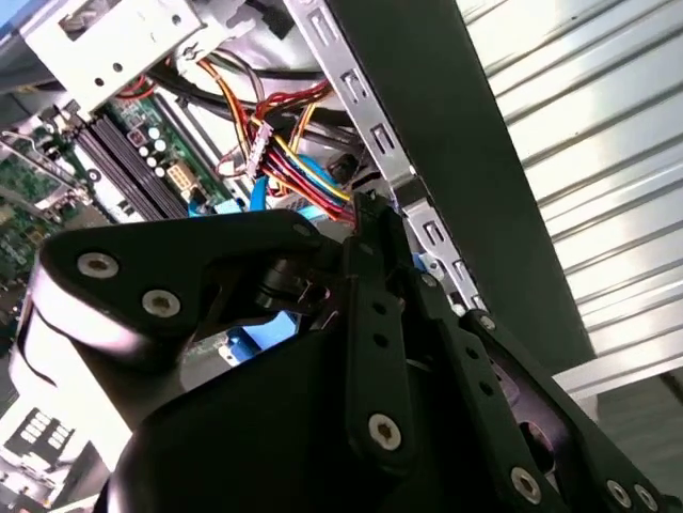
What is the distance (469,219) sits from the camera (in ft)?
0.567

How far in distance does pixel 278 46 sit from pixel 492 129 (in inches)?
7.91

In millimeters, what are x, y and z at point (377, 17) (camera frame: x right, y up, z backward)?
(12, 78, -137)

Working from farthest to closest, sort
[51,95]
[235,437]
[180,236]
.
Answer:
[51,95] > [180,236] > [235,437]

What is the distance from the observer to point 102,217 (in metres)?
0.351

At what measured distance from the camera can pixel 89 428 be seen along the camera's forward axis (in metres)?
0.070

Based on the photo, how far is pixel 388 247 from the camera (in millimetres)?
140

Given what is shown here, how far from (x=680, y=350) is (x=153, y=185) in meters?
0.529

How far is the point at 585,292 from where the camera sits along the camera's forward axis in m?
0.399

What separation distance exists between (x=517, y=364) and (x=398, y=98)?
0.097 m

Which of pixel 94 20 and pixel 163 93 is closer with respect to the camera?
pixel 94 20

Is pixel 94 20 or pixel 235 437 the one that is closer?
pixel 235 437

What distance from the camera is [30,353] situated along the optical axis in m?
0.075

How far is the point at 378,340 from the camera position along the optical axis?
8.6 cm

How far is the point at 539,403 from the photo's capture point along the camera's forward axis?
10.1 centimetres

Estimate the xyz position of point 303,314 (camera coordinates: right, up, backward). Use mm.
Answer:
(-10, -16, -113)

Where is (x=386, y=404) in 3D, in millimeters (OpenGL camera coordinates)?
(8, -25, -70)

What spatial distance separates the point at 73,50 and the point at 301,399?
0.158 m

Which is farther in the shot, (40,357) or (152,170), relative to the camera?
(152,170)

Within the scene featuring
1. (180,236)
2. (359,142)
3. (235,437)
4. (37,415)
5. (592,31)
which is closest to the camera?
(235,437)

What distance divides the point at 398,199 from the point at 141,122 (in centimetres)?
23.1

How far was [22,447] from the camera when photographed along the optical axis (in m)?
0.353

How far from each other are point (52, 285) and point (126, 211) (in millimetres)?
316
